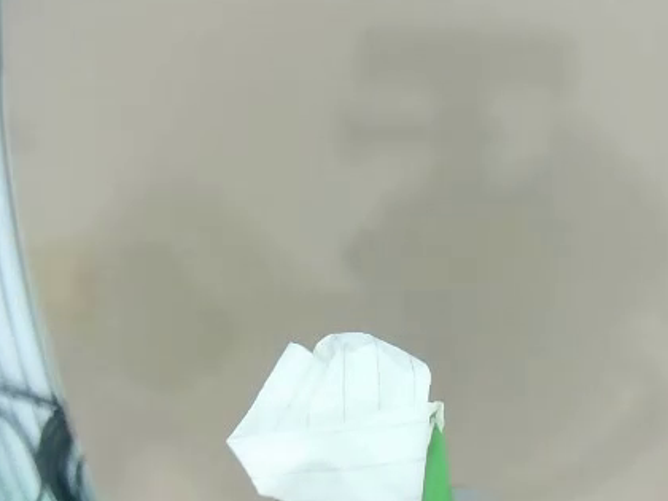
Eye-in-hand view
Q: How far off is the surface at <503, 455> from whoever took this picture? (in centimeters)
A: Roughly 24.2 cm
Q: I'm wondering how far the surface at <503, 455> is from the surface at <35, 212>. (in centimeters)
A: Roughly 24.9 cm
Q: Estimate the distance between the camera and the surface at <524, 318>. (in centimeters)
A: Roughly 22.8 cm
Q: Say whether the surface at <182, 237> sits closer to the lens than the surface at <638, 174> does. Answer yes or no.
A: No
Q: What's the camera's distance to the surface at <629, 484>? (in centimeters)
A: Roughly 23.5 cm
